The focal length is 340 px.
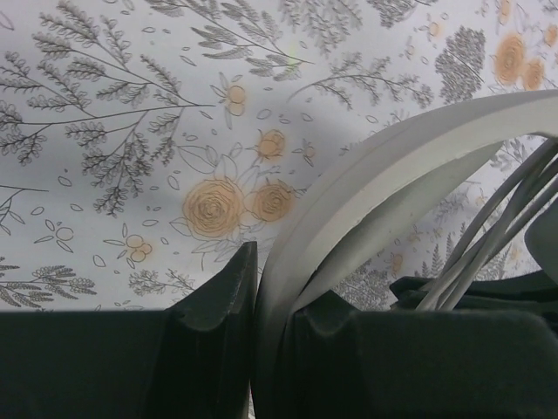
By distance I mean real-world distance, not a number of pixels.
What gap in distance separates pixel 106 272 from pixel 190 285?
0.053 m

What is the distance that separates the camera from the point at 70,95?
0.562 ft

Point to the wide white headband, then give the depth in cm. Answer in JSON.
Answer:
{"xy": [392, 167], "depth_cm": 7.5}

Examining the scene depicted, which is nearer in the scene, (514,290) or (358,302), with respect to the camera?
(514,290)

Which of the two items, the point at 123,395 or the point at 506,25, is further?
the point at 506,25

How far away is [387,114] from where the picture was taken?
0.847 feet

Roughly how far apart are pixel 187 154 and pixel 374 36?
152mm

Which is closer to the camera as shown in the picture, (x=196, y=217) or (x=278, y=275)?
(x=278, y=275)

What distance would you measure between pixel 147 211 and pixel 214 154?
0.172 feet

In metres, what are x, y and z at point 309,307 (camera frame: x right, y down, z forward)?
(0.009, 0.023, 0.083)

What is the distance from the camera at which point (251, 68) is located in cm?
20.6

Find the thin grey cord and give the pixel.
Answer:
(497, 230)

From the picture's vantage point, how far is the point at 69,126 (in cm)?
17.5

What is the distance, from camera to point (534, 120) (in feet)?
0.239

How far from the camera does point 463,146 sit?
75mm

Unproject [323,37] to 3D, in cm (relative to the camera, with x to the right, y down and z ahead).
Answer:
(3.3, -11.3, 22.0)

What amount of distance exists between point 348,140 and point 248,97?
8.2 cm

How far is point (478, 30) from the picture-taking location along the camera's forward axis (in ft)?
0.895

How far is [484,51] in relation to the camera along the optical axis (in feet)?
0.926
